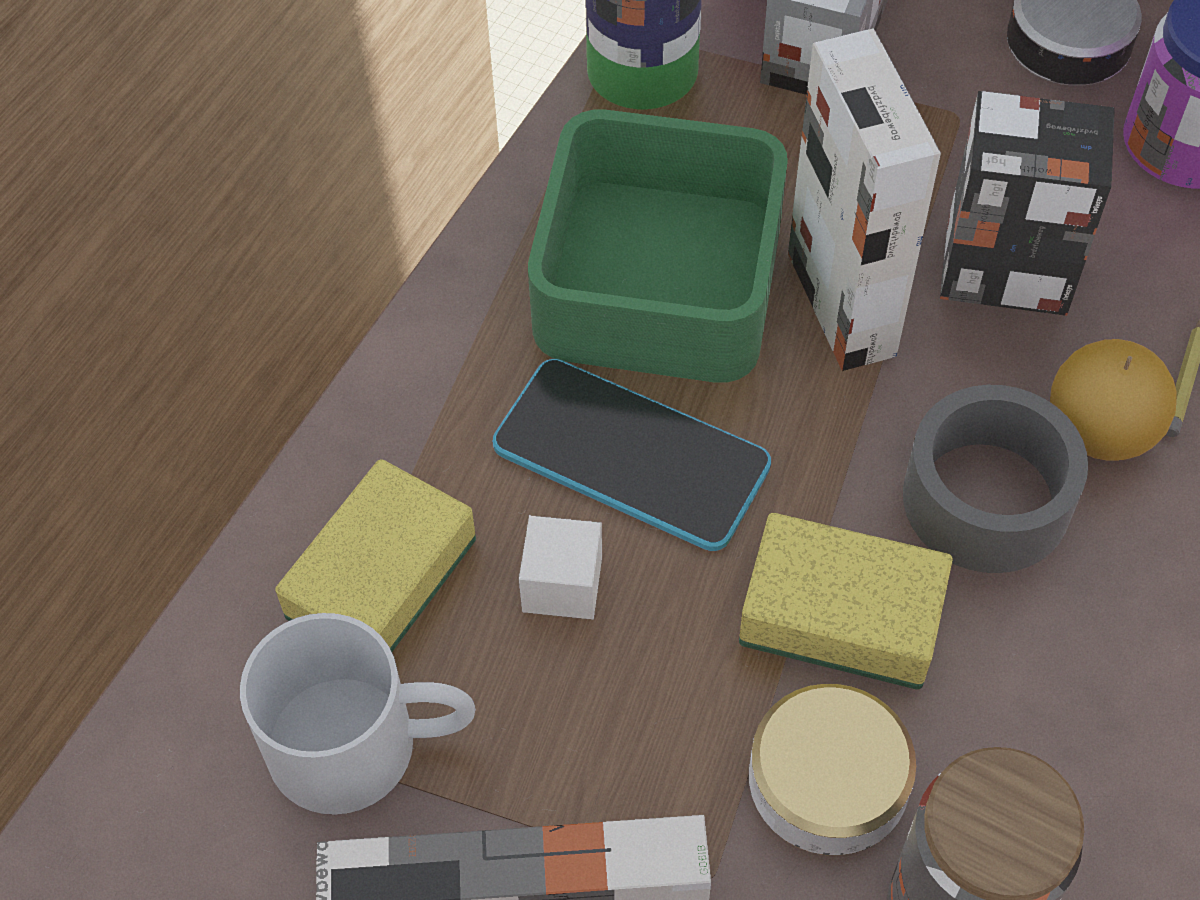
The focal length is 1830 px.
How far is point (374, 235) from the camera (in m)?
1.85
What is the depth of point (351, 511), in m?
1.02
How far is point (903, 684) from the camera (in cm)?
99.8
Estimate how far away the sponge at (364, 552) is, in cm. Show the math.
True size ≈ 7.2 cm
Endpoints: (326, 524), (429, 602)
Apparent size = √((429 - 326)² + (602 - 524)²) = 129 px
Depth = focal length · true size / apparent size = 1830 · 7.2 / 129 = 102.1 cm
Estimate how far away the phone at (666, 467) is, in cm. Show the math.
True size ≈ 15.4 cm
Endpoints: (517, 400), (749, 505)
Apparent size = √((749 - 517)² + (505 - 400)²) = 255 px
Depth = focal length · true size / apparent size = 1830 · 15.4 / 255 = 110.5 cm
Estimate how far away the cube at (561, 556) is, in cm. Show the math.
True size ≈ 5.5 cm
Endpoints: (555, 615), (565, 519)
Apparent size = √((565 - 555)² + (615 - 519)²) = 97 px
Depth = focal length · true size / apparent size = 1830 · 5.5 / 97 = 103.8 cm
